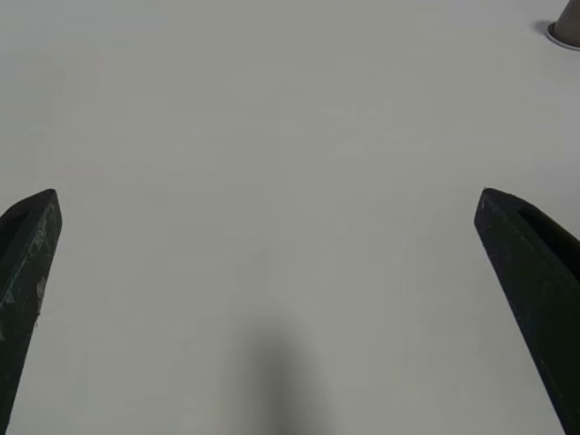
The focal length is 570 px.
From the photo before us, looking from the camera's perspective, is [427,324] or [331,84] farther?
[331,84]

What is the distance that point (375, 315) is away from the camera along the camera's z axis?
219 mm

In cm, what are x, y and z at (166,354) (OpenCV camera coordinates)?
(-4.5, 4.9, 20.0)

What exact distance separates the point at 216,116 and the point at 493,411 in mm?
186

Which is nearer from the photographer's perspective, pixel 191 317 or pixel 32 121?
pixel 191 317

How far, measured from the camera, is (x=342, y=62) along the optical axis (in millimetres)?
339

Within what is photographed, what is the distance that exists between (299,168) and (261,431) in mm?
128

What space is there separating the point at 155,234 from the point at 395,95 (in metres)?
0.157

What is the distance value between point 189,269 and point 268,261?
3.2 cm

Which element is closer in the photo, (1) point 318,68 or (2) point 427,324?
(2) point 427,324

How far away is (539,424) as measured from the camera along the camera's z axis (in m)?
0.196

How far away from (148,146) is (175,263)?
76 millimetres

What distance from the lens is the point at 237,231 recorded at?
0.243m

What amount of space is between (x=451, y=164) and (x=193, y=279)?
0.449 feet

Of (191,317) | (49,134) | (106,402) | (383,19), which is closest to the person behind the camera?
(106,402)

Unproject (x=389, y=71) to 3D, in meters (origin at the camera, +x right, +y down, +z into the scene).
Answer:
(0.056, -0.084, 0.334)

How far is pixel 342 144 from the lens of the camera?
0.286 meters

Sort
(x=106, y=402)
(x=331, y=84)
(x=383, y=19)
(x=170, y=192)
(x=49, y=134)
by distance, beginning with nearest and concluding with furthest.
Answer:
1. (x=106, y=402)
2. (x=170, y=192)
3. (x=49, y=134)
4. (x=331, y=84)
5. (x=383, y=19)

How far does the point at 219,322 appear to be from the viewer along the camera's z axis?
0.694 feet

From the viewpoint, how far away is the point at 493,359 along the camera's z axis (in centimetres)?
21.1

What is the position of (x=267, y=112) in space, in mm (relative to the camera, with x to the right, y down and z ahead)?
(-12, -55, 301)

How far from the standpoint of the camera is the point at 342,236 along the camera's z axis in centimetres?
24.5

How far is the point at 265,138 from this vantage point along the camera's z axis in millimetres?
286
